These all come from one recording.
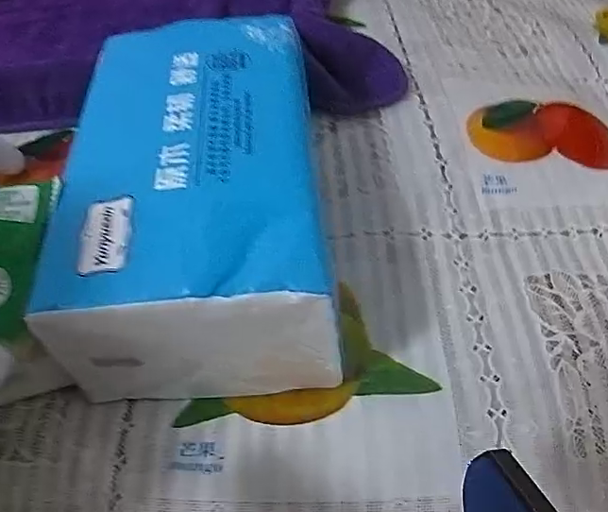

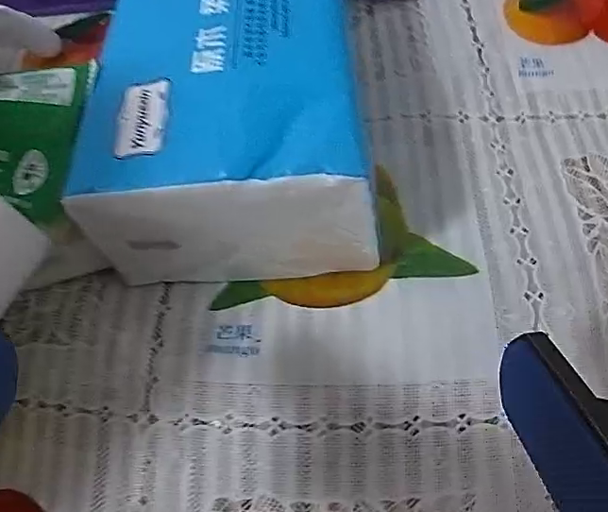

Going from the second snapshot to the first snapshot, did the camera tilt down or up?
up
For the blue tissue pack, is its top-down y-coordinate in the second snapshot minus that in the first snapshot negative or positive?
negative
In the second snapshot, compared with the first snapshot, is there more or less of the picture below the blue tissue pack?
more
